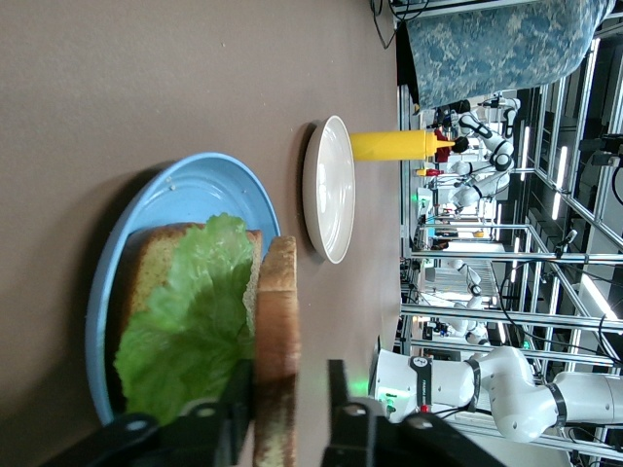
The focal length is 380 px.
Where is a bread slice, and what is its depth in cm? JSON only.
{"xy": [277, 335], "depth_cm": 12.7}
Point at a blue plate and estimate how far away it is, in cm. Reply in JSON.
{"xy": [210, 184], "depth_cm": 26.8}
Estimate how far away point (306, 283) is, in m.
0.487
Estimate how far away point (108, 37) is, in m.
0.194
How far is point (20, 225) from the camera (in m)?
0.154
